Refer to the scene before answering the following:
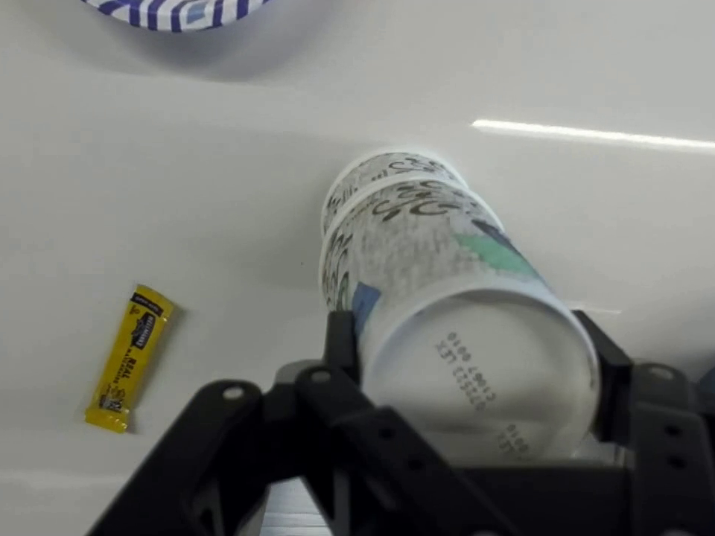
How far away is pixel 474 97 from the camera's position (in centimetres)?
30.1

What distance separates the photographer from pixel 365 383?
0.451 feet

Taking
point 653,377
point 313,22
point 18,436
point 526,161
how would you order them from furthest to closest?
point 18,436 → point 526,161 → point 313,22 → point 653,377

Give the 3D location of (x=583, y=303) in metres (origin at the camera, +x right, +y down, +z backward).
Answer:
(0.141, 0.022, -0.341)

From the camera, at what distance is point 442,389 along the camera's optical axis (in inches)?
5.58

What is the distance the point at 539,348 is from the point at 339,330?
52 millimetres

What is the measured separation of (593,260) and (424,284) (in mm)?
232

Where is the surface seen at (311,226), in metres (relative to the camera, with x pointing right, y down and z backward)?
(-0.027, -0.025, -0.328)

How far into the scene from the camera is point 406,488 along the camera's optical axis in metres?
0.081

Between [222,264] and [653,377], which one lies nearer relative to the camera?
[653,377]

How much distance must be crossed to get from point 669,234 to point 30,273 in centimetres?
39.1

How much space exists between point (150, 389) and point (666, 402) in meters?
0.335

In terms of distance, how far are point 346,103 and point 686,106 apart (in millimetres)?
186

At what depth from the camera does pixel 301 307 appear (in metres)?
0.346

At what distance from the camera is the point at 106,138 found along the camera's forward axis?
1.027 feet

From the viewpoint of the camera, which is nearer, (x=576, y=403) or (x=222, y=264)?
(x=576, y=403)

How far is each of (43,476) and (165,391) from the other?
12.2 cm

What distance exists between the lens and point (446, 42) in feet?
0.958

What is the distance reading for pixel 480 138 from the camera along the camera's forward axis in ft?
1.012

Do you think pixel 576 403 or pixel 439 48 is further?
pixel 439 48

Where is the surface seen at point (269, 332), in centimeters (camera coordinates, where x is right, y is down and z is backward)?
(-5.7, 4.2, -35.3)

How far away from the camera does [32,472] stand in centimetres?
39.6

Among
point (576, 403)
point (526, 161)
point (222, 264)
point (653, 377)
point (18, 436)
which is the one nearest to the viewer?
point (653, 377)
